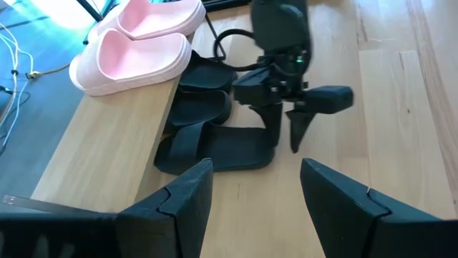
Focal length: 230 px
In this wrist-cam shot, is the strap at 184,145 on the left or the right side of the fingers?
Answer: left
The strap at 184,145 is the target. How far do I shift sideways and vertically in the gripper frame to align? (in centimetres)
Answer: left: 10.4 cm; down: 13.3 cm
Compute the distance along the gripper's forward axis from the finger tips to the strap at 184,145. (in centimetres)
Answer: ~33.3 cm
